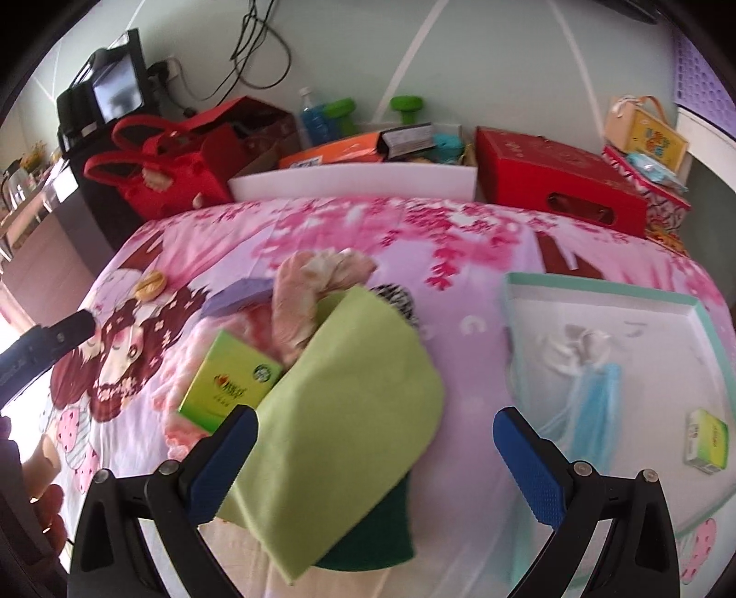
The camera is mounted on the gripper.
Along the camera's viewing axis, point (317, 333) is 165 millimeters out.
The direct distance between the beige-pink cloth at (313, 285) and the white cloth at (595, 347) works out to 229 millimeters.
In this image, the depth of the blue mask at (594, 405) is roughly 131 millimeters.
The camera sees the green tissue pack at (230, 382) at a depth of 153 millimeters.
The white cloth at (595, 347) appears at a camera distance of 184 millimeters.
The segment joining the lime green cloth at (359, 391) and the green tissue pack at (230, 382) has a length of 80 millimeters.
Of the two, the teal-rimmed tray at (598, 295) and the beige-pink cloth at (313, 285), the one nearest the camera is the beige-pink cloth.
